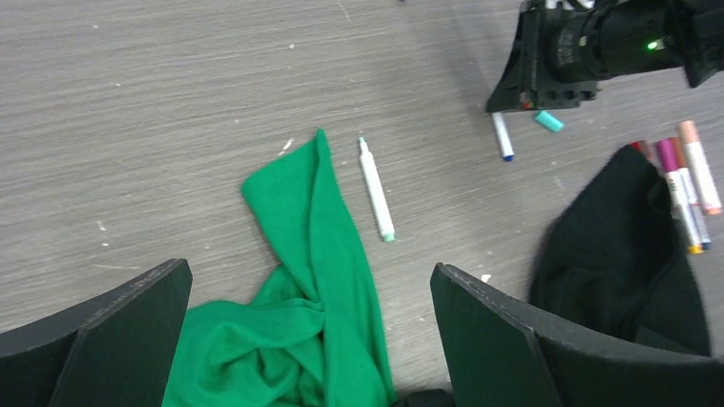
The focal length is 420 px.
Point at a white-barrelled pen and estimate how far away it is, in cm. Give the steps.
Pixel: (367, 161)
Endpoints: (360, 137), (390, 241)
Span in the image = √((390 - 360)² + (241 - 137)²) = 108 px
Physical span ≈ 11.3 cm
Depth = focal length · physical span / span in the image = 420 · 11.3 / 108 = 43.9 cm
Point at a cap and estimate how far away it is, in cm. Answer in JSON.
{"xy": [688, 132], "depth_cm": 51.5}
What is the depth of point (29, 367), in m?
0.07
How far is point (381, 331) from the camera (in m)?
0.37
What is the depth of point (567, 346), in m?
0.07
